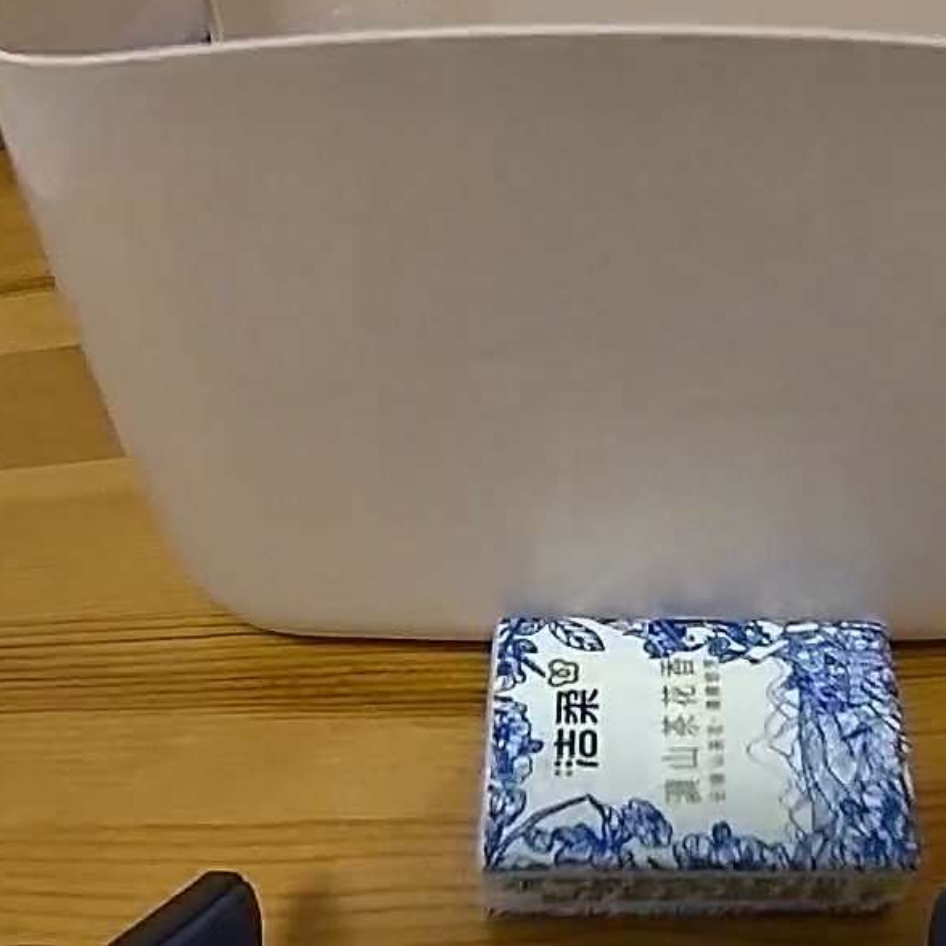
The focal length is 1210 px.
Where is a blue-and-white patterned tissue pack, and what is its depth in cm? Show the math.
Pixel: (673, 765)
Edge pixels: (485, 764), (907, 769)
Size in the image = √((907 - 485)² + (769 - 764)²) = 422 px
Physical size ≈ 6.2 cm
Depth = focal length · physical size / size in the image = 1210 · 6.2 / 422 = 17.8 cm
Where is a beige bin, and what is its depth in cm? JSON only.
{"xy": [645, 198], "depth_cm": 13.5}
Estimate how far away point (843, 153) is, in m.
0.129
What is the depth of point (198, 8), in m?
0.235
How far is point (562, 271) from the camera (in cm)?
14.4
